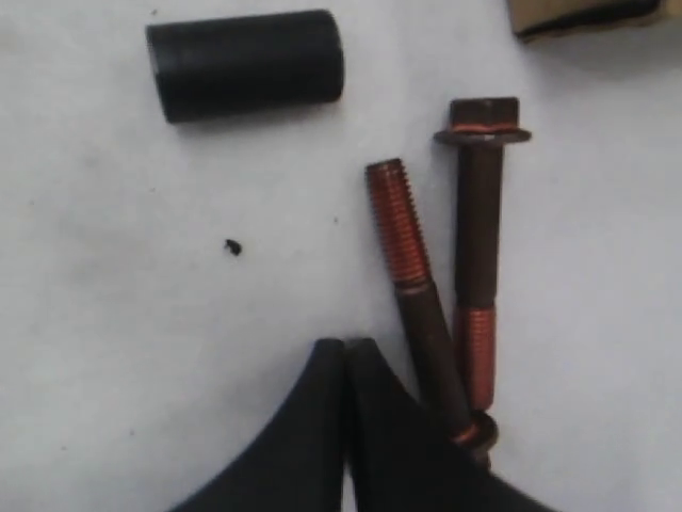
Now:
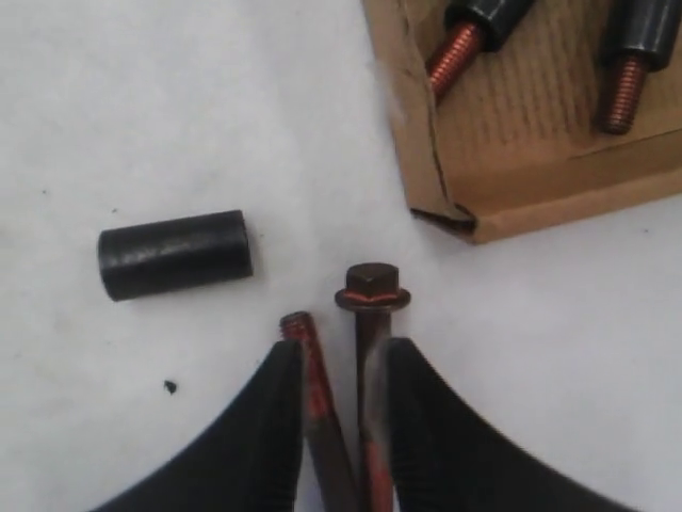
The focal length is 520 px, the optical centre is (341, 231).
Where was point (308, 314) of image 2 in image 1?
[400, 161]
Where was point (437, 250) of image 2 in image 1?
[545, 88]
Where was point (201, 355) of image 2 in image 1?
[269, 211]
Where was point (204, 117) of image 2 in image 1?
out of view
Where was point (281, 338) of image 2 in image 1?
[368, 190]
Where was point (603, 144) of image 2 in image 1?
out of view
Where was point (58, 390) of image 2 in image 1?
[94, 250]
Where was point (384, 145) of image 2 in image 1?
out of view
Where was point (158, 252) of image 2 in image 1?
[227, 54]
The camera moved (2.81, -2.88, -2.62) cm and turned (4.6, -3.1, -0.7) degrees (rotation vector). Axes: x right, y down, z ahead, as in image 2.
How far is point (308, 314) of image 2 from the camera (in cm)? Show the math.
Match in image 1: (400, 161)
Lens distortion: small
With the camera's turn undone = (400, 161) rotated by (-4.6, 3.1, 0.7) degrees = (429, 204)
Disparity in x = 429 − 308 = 121 px
Pixels from centre = 429 − 341 = 88 px
Depth = (focal length × move right − pixels from centre × move ahead) / disparity = (520 × 2.81 − 88 × (-2.62)) / 121 = (1461.2 − (-230.56)) / 121 = 1691.76 / 121 = 14.0 cm
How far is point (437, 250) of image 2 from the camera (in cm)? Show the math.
Match in image 1: (545, 88)
Lens distortion: small
With the camera's turn undone = (545, 88) rotated by (-4.6, 3.1, 0.7) degrees = (576, 132)
Disparity in x = 576 − 437 = 139 px
Pixels from centre = 576 − 341 = 235 px
Depth = (focal length × move right − pixels from centre × move ahead) / disparity = (520 × 2.81 − 235 × (-2.62)) / 139 = (1461.2 − (-615.7)) / 139 = 2076.9 / 139 = 14.9 cm
